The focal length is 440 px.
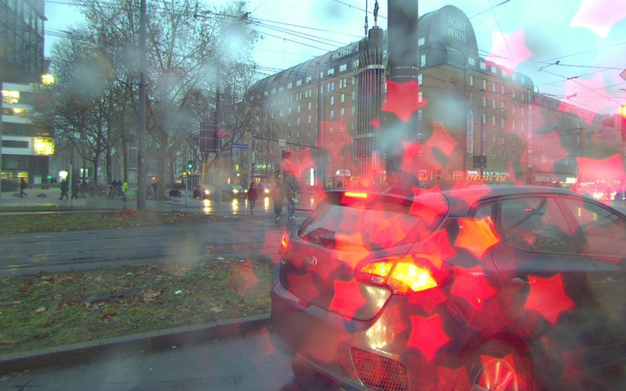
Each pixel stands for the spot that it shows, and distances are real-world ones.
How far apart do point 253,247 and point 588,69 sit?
900 cm

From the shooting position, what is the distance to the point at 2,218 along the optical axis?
15434mm

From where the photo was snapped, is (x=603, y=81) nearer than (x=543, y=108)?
Yes

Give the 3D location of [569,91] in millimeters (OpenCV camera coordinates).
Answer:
(6228, -2447, 10928)

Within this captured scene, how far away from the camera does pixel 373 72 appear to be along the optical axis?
6047 mm

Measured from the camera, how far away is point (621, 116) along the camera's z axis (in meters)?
28.9

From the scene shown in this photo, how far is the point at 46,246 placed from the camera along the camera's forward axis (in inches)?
379

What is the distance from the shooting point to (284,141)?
21127 millimetres

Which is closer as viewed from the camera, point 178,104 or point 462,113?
point 178,104

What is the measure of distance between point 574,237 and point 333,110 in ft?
12.0

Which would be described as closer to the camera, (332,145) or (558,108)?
(332,145)

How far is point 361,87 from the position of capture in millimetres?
6191

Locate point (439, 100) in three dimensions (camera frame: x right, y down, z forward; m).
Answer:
(19.18, -13.95, 67.59)

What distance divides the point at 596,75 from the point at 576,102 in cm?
71

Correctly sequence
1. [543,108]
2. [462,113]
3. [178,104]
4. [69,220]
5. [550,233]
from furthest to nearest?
[462,113], [178,104], [69,220], [543,108], [550,233]

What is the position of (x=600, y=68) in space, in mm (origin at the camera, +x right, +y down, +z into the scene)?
(6747, -2889, 10580)

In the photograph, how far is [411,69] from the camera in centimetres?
613

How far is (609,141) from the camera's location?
35.2 feet

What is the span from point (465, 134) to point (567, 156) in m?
62.8

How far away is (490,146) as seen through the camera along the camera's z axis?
77.1 meters

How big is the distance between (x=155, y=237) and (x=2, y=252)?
3.40 metres

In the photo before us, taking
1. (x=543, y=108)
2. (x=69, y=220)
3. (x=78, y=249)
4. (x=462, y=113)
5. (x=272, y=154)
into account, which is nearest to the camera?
(x=78, y=249)

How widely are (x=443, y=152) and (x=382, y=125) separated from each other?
64.3 metres
